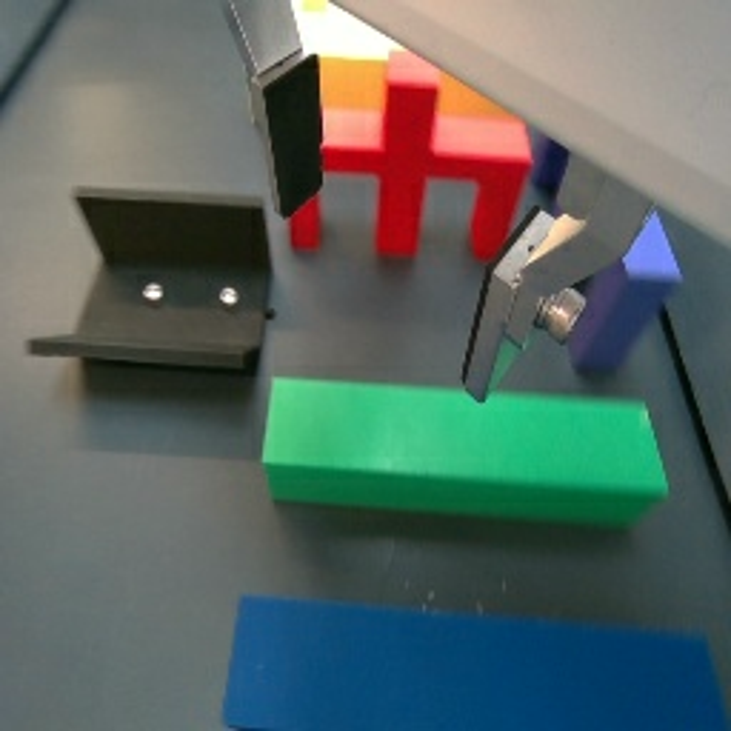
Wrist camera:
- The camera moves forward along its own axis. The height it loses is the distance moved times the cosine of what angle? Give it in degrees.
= 34
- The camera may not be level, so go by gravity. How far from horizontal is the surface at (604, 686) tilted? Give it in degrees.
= 0
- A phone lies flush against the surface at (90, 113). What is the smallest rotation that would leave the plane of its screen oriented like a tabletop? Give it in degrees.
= 0
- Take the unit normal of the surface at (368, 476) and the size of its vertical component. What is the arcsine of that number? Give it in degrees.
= 3
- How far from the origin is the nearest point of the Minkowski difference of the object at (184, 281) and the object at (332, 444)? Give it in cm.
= 2.1
